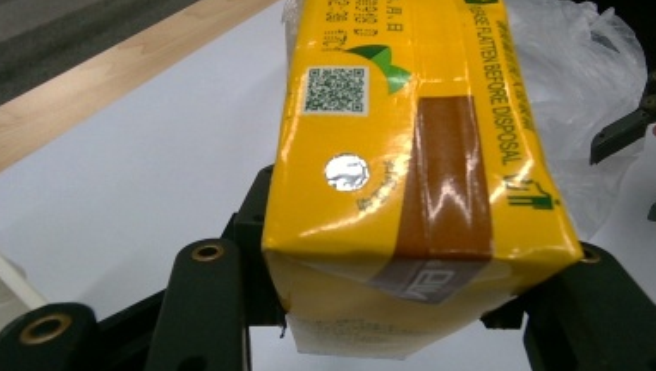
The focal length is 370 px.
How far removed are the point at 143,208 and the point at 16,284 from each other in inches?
4.44

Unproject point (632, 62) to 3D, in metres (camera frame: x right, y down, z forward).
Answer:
(0.299, -0.121, 0.360)

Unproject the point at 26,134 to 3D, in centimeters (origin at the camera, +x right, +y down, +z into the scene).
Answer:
(-23.9, -4.0, 29.5)

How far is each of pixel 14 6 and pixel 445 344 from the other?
173.4 cm

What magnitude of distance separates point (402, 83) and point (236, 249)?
4.7cm

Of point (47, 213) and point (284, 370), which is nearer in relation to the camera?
point (284, 370)

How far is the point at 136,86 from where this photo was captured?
1.097 ft

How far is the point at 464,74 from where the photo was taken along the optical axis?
7.2cm

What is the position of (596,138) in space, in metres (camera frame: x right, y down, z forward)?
(0.184, -0.032, 0.251)

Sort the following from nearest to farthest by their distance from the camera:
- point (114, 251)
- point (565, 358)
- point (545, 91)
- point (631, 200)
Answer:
point (565, 358), point (114, 251), point (631, 200), point (545, 91)

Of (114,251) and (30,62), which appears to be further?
(30,62)

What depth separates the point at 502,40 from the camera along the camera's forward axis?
3.01 inches

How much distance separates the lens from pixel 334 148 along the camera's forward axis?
6.4cm

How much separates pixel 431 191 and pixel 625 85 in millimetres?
417

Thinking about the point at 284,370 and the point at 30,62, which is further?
the point at 30,62

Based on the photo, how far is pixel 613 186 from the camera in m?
0.279

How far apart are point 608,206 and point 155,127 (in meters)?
0.344

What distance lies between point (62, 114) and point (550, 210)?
36.4 centimetres

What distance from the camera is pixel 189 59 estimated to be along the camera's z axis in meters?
0.335

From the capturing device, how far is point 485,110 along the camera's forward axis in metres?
0.068

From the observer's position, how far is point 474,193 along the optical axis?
0.061 meters

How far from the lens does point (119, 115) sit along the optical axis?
0.294 m

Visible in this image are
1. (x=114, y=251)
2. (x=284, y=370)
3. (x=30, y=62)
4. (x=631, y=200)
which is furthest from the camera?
(x=30, y=62)
